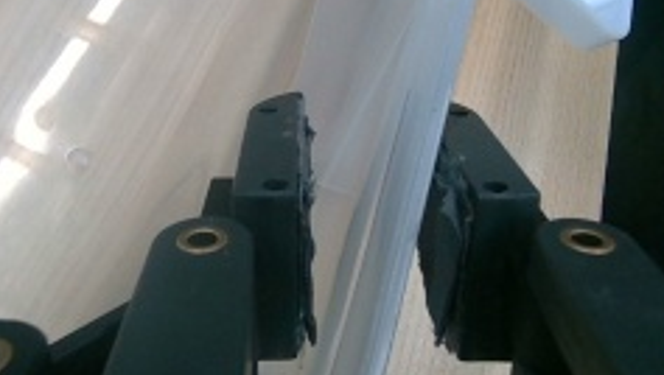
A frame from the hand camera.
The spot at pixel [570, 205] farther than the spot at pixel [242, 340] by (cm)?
around 14.1 cm
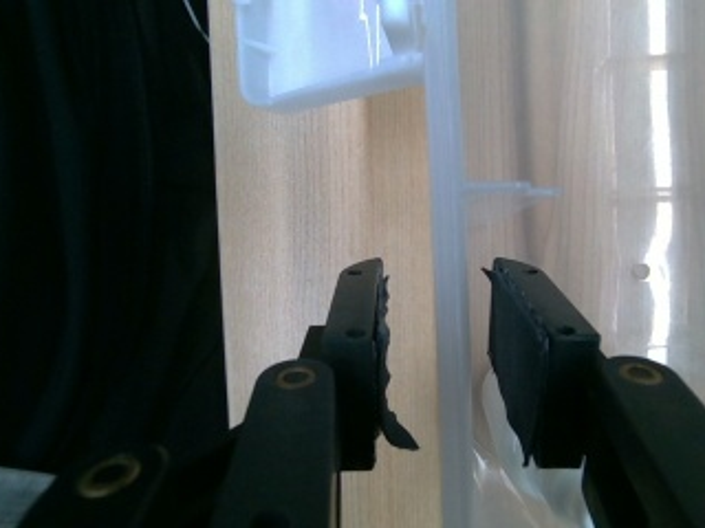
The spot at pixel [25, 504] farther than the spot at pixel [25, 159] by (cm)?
around 3.5 cm
